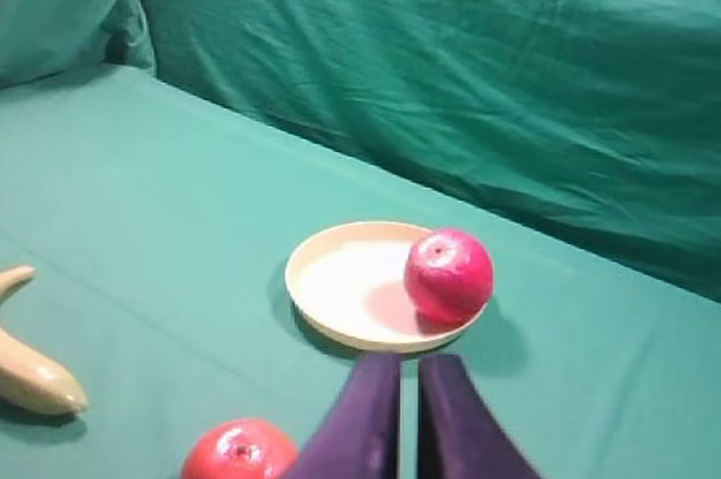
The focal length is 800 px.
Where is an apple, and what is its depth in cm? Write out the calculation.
Pixel: (449, 274)
Opposite edges: (429, 233), (469, 319)
Span in pixels = √((469 − 429)² + (319 − 233)²) = 95 px
Real span ≈ 8.1 cm
Depth = focal length × real span ÷ span in pixels = 800 × 8.1 ÷ 95 = 68.2 cm
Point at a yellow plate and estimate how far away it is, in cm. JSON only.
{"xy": [337, 290], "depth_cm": 72.9}
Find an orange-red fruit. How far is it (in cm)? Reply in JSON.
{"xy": [235, 474], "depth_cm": 48.4}
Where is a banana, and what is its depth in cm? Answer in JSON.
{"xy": [2, 347], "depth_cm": 58.7}
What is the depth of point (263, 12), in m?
1.011
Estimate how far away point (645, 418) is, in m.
0.630
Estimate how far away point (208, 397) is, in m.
0.608
